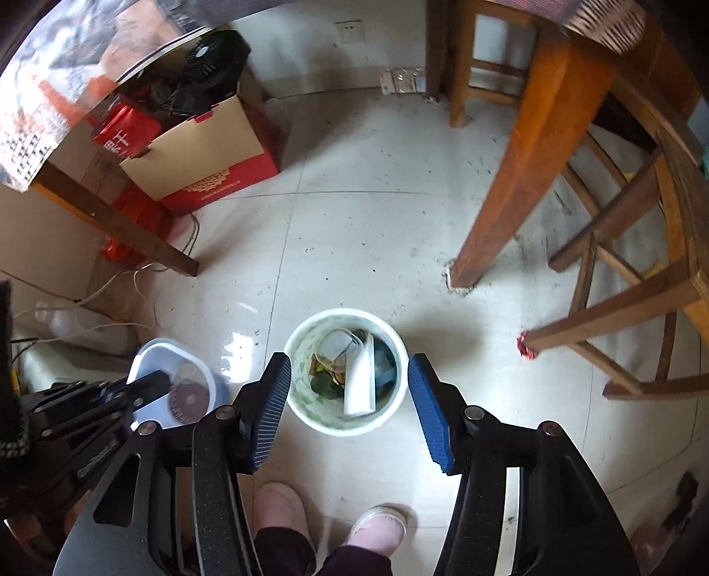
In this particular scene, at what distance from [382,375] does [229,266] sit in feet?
1.523

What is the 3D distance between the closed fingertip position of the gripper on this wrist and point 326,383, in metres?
0.362

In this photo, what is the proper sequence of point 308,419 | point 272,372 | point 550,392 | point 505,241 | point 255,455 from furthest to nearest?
1. point 550,392
2. point 308,419
3. point 505,241
4. point 272,372
5. point 255,455

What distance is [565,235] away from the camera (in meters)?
0.526

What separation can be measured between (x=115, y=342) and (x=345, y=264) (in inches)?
27.25

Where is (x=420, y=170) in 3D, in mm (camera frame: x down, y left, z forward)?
(-317, -192, 640)

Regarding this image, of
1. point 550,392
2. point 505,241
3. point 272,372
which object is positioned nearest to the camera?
point 272,372

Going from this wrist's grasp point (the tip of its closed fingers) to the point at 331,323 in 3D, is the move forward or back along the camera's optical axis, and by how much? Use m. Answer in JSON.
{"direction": "forward", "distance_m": 0.288}

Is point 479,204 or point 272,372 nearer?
point 272,372

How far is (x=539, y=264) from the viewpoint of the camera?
0.523 meters

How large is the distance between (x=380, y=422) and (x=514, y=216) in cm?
31.0

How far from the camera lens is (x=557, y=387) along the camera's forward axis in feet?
1.459

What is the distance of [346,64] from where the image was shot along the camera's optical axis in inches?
27.10

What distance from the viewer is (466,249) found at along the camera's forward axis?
41.2 centimetres

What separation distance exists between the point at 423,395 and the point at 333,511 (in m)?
0.566

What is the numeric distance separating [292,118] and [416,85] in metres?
0.440

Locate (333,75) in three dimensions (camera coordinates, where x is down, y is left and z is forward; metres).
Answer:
(-0.766, 0.048, 0.736)

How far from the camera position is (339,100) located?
0.773m

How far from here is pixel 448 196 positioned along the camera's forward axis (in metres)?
0.607

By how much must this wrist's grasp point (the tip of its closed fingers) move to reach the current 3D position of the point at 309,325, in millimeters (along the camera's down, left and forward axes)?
(11, 55, 266)

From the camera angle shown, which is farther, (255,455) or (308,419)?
(308,419)

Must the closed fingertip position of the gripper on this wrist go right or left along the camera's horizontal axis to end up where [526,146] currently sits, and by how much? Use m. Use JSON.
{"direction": "right", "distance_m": 0.148}

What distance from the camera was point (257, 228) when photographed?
0.670m

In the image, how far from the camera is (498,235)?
1.017 ft

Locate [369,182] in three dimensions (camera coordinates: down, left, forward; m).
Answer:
(-0.279, -0.058, 0.652)

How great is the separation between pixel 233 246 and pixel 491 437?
0.714 metres

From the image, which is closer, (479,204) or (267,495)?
(267,495)
